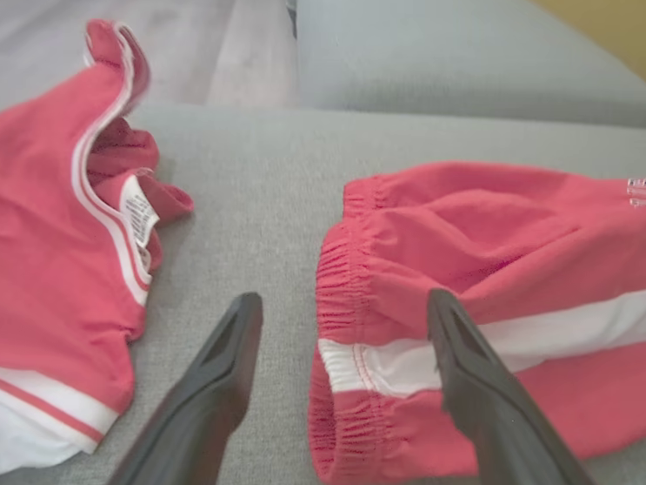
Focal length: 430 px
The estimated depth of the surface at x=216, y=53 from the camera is 61.1 inches.
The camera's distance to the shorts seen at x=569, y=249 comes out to 6.6 inches.
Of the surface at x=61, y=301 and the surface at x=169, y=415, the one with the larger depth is the surface at x=61, y=301.
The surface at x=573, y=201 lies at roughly 10.7 inches from the camera.
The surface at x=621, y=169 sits 14.2 inches from the camera.
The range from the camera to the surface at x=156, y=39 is 63.3 inches.
